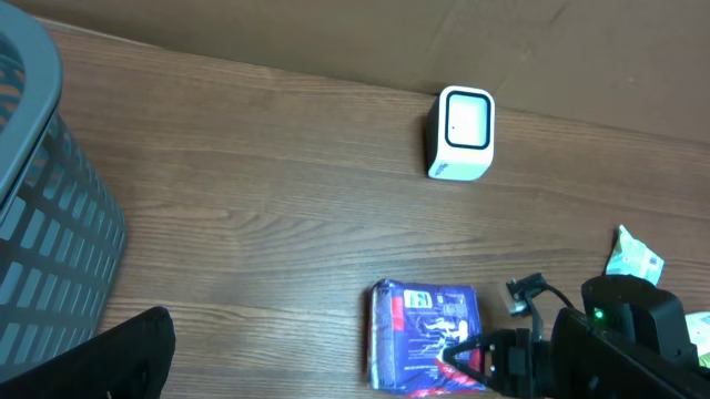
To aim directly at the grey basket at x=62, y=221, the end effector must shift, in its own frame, down.
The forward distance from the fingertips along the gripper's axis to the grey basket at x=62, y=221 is 17.8 cm.
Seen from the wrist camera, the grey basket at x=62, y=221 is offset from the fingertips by 23.6 cm left.
